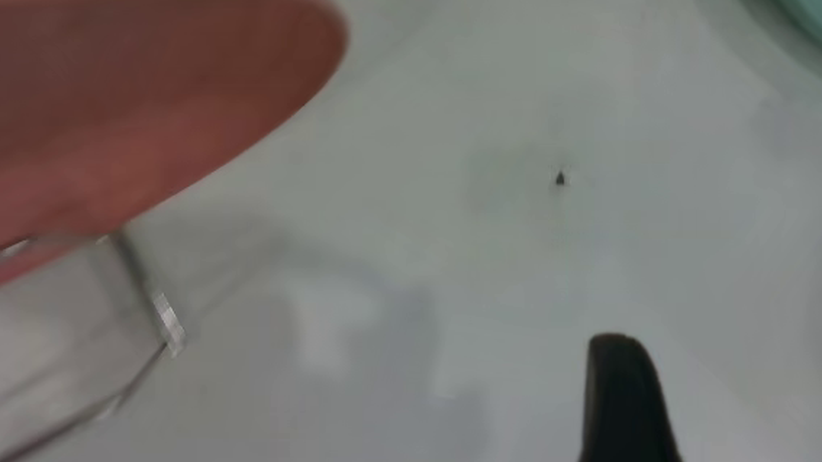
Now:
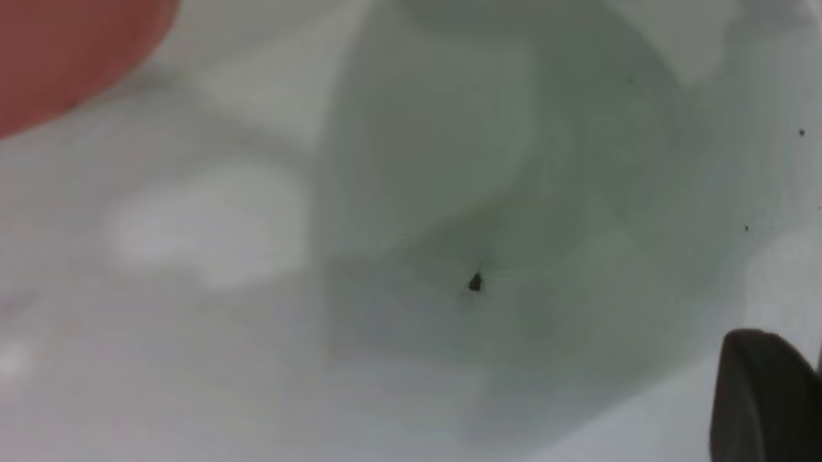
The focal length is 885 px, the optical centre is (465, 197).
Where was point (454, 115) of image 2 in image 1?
[522, 78]
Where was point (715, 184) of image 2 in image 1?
[728, 82]
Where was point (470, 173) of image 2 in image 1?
[542, 113]
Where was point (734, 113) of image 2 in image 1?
[731, 28]
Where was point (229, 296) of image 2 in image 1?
[409, 219]
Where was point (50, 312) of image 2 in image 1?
[313, 244]
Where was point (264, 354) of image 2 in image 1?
[437, 250]
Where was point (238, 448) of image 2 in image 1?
[435, 309]
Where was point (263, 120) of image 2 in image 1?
[404, 110]
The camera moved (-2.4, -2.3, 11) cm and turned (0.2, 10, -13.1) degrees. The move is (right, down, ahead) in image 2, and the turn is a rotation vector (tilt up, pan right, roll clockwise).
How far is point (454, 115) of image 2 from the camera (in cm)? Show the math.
In image 1: (522, 78)
Lens distortion: small
With the camera's turn undone = (522, 78) rotated by (-0.2, -10, 13.1) degrees = (394, 79)
Shift in x = 394 - 454 = -60 px
Pixels from centre = 394 - 465 = -71 px
Depth = (focal length * move right - pixels from centre * move ahead) / shift = (885 * (-2.4) - (-71) * 11) / (-60) = (-2124 - (-781)) / (-60) = -1343 / (-60) = 22.4 cm
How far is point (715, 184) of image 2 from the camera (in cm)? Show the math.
In image 1: (728, 82)
Lens distortion: small
With the camera's turn undone = (728, 82) rotated by (-0.2, -10, 13.1) degrees = (586, 132)
Shift in x = 586 - 715 = -129 px
Pixels from centre = 586 - 465 = 121 px
Depth = (focal length * move right - pixels from centre * move ahead) / shift = (885 * (-2.4) - 121 * 11) / (-129) = (-2124 - 1331) / (-129) = -3455 / (-129) = 26.8 cm
